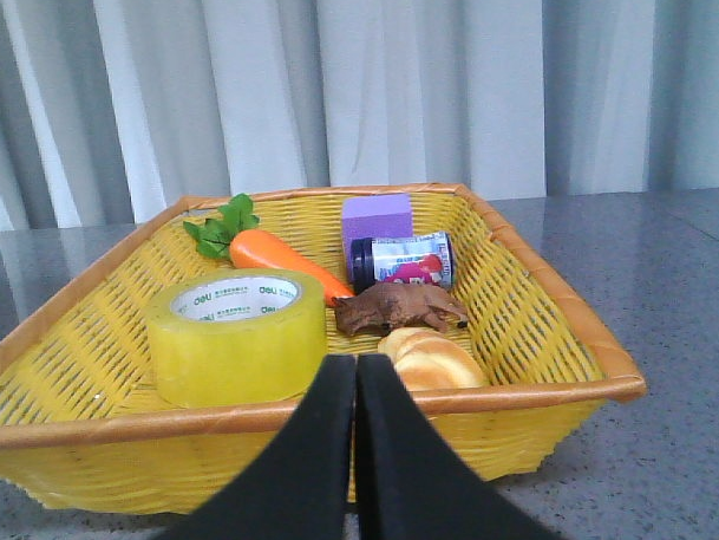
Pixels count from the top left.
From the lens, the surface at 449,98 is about 71.4 cm away.
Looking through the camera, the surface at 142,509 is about 25.2 cm away.
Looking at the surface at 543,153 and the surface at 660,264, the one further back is the surface at 543,153.
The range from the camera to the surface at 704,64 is 68.0 cm.
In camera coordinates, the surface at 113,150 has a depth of 74.6 cm.
